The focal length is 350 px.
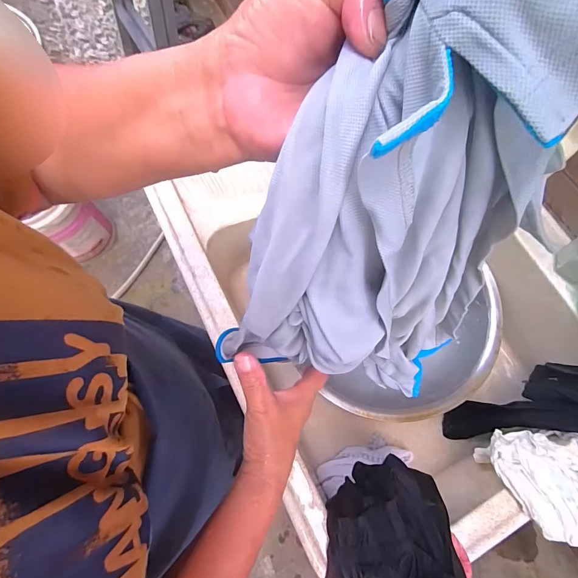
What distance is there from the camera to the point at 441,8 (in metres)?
0.115

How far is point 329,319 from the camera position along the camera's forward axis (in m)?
0.203

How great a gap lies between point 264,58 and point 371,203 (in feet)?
0.266

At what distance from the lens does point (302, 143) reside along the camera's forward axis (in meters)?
0.162

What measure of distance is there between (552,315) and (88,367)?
2.154 ft

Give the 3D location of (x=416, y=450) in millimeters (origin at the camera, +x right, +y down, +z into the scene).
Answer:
(233, 294, 598)

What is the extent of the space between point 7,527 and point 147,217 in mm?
1396

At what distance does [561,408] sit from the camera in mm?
467

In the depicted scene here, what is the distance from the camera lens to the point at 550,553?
914mm

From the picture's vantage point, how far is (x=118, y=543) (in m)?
0.187

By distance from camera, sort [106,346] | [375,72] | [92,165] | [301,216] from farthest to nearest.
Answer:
[92,165], [106,346], [301,216], [375,72]

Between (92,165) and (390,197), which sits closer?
(390,197)

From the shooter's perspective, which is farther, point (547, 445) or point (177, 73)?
point (547, 445)

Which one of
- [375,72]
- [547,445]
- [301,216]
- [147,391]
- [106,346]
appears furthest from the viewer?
[547,445]

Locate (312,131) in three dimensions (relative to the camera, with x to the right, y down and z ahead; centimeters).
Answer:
(1.1, -7.0, 15.9)

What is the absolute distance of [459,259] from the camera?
0.195 meters

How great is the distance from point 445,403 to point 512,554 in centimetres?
77.9

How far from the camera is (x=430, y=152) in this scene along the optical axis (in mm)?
136

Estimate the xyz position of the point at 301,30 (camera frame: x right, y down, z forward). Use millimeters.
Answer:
(7, -110, 154)

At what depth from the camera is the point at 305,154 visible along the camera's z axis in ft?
0.531

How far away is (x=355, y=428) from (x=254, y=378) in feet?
1.342

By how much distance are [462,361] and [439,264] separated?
0.472 meters

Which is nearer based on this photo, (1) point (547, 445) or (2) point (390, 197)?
(2) point (390, 197)
